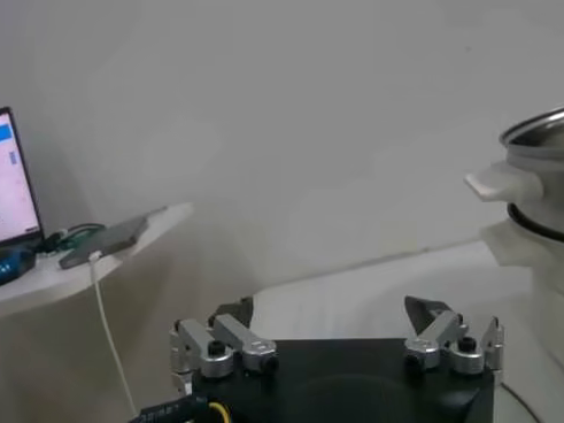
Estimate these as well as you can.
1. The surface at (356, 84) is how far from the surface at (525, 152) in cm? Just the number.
38.6
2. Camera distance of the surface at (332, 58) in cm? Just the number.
62.4
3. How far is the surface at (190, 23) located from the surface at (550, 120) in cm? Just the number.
57.0
